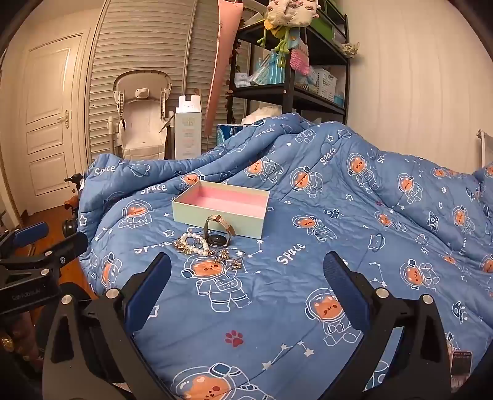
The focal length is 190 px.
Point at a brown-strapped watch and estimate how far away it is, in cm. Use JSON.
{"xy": [218, 241], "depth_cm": 35.5}
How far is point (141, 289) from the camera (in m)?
0.068
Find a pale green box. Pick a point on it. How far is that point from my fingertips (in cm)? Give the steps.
Where the fingertips would meet: at (247, 250), depth ~ 12.9 cm
Pale green box: at (206, 199), depth ~ 52.4 cm
Forward = object depth - fingertip depth = 52.4 - 12.9 = 39.5 cm
Right of the fingertips ~ -11.3 cm
Down from the fingertips ~ -3.4 cm
Distance = sqrt(forward**2 + right**2 + down**2) = sqrt(39.5**2 + (-11.3)**2 + (-3.4)**2) = 41.2 cm
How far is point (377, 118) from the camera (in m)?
1.071
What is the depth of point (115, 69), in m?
0.961
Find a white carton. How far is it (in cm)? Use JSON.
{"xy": [187, 117], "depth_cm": 71.2}
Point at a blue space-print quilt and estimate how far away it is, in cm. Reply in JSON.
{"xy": [264, 330], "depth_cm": 18.7}
